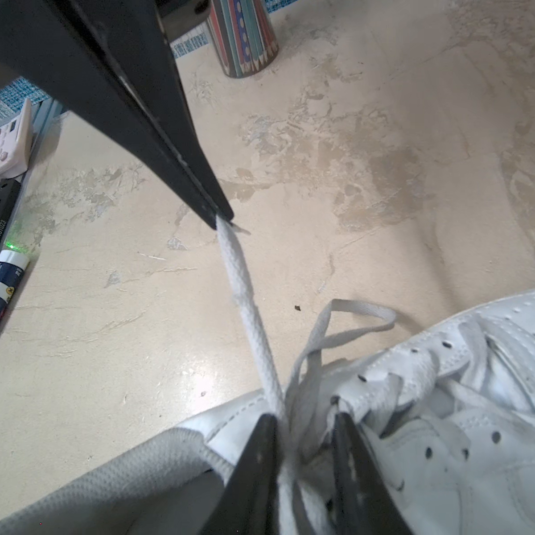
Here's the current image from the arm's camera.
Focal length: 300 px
What's the left-right separation from the fingertips to the shoe? Reply in plain English. -> The off-center distance of the shoe from the gripper centerline is 3.2 inches right.
Estimate how far from the lens the shoe is. Reply in plain English. -> By my estimate, the shoe is 4.3 inches from the camera.
